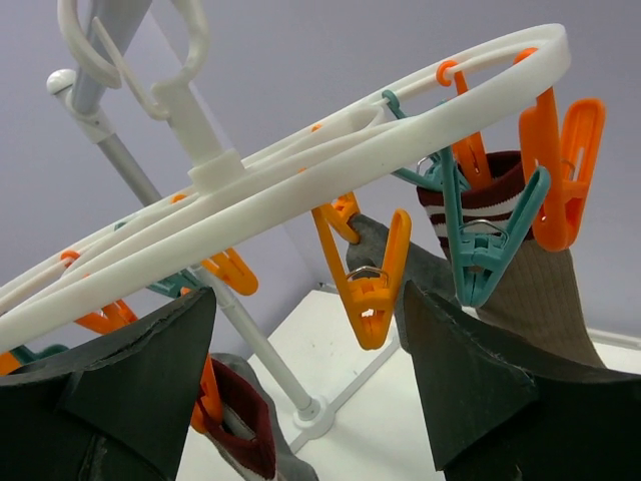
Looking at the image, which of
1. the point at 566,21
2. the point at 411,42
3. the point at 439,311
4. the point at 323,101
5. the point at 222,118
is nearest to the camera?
the point at 439,311

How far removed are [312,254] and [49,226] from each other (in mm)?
486

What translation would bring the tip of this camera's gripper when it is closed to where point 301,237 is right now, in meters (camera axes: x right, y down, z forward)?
(-0.039, -0.031, 0.712)

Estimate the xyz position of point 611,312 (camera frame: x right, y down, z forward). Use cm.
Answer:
(35.9, 8.6, 48.6)

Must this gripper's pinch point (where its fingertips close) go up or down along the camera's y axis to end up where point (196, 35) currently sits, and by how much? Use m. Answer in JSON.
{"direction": "up", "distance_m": 0.110}

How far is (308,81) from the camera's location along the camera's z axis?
0.560 m

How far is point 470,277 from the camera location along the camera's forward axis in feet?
0.500

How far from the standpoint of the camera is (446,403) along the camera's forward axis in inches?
3.99

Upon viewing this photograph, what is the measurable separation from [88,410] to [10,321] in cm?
11.0

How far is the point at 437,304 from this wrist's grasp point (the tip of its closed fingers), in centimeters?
5.0

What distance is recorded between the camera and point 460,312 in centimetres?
11.2

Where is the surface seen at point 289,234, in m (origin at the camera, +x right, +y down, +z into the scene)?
(-0.072, -0.018, 0.881)

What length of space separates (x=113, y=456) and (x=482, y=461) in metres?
0.074

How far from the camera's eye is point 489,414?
0.246 ft

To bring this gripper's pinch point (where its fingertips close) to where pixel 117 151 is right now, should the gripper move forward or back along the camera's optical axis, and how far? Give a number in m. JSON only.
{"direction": "forward", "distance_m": 0.227}

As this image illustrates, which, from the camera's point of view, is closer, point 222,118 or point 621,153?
point 621,153

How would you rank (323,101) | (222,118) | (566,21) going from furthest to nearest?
1. (222,118)
2. (323,101)
3. (566,21)

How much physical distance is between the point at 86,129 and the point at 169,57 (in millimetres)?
412

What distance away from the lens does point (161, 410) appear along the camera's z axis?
0.100m

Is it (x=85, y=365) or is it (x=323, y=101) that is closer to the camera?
(x=85, y=365)

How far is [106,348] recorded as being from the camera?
0.291 ft

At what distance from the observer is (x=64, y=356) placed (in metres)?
0.085

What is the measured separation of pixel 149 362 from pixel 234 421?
9.1cm

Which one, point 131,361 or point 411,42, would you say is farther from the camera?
point 411,42

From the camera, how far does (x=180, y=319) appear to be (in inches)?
4.48

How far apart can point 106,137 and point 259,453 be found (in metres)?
0.327

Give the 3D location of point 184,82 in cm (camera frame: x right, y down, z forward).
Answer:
(-6.1, -7.1, 17.5)
